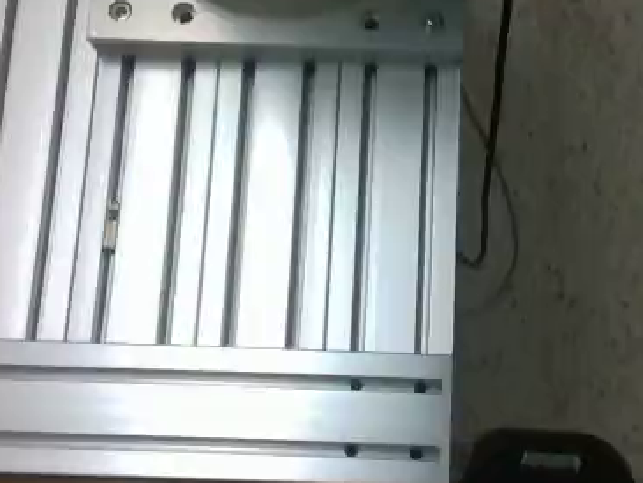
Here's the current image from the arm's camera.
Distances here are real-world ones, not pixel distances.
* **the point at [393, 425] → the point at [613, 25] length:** 98 centimetres
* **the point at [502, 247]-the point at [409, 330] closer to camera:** The point at [409, 330]
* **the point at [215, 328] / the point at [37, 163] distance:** 12 centimetres
